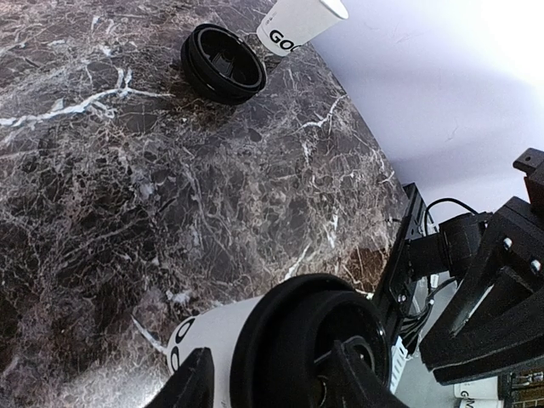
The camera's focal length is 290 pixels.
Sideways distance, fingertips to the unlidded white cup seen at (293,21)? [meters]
0.033 right
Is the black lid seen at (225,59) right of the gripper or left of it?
left
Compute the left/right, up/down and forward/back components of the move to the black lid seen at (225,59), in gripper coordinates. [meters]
0.044 left; 0.114 up; 0.248 forward
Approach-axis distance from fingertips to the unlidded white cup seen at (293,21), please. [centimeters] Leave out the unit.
33.1
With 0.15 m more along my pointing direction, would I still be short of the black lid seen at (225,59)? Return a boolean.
true
